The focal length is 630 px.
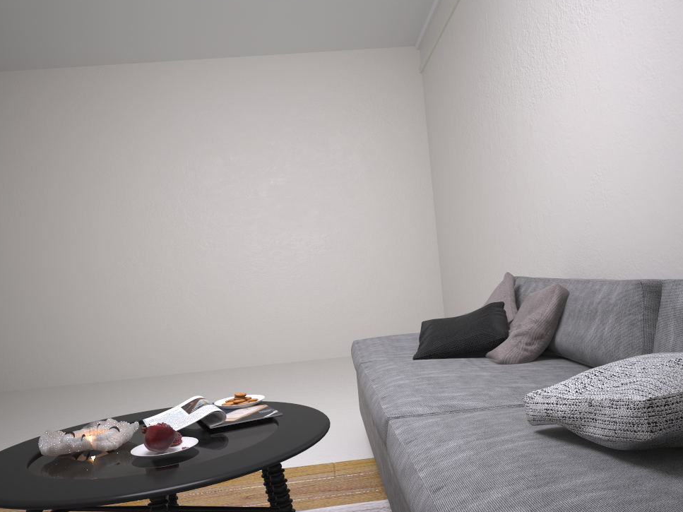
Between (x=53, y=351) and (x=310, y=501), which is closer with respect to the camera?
(x=310, y=501)

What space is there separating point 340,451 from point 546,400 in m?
1.89

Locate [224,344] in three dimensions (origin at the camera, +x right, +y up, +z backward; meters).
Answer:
(-1.20, -0.92, -6.49)

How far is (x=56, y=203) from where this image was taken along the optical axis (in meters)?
6.46

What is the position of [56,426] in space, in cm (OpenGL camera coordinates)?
(-194, -117, -435)

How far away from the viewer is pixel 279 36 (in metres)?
6.12

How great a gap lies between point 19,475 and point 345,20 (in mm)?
5179

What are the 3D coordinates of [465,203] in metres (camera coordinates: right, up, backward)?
(1.05, 0.45, -5.29)

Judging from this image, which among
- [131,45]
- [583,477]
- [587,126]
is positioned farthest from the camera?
[131,45]

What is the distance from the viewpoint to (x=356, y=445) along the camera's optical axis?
313cm

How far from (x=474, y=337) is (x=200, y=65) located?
5.05 m

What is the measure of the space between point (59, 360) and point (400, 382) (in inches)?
205

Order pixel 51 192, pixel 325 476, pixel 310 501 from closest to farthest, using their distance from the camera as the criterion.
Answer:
1. pixel 310 501
2. pixel 325 476
3. pixel 51 192

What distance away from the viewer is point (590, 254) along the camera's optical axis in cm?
296

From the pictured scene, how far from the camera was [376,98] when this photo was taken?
6.64 metres

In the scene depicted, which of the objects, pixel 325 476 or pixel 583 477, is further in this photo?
pixel 325 476

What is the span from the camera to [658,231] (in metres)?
2.35

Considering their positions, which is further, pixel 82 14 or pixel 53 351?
pixel 53 351

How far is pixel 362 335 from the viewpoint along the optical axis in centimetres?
655

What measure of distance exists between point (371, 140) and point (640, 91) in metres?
4.35

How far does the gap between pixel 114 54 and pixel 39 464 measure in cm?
544

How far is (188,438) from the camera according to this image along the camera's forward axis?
1.70m

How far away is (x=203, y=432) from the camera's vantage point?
181 cm
